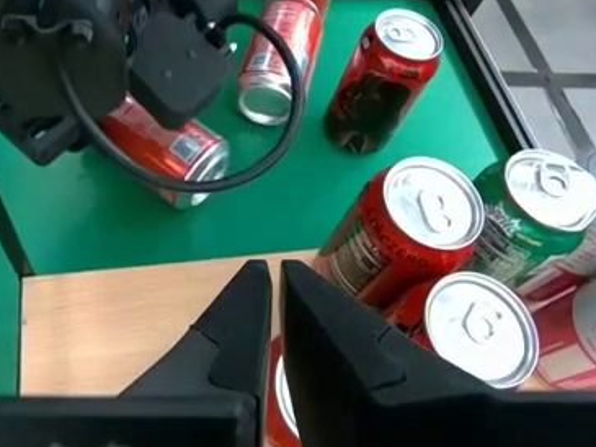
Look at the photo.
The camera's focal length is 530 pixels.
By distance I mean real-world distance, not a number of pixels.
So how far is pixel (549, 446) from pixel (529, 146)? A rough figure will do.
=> 555 mm
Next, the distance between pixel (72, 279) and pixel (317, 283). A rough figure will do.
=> 284 mm
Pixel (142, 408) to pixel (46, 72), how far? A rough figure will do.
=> 225 mm
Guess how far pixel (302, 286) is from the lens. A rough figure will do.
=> 93 mm
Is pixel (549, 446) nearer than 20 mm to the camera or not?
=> No
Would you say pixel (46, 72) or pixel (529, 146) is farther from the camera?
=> Pixel (529, 146)
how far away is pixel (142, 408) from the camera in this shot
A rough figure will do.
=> 35 mm
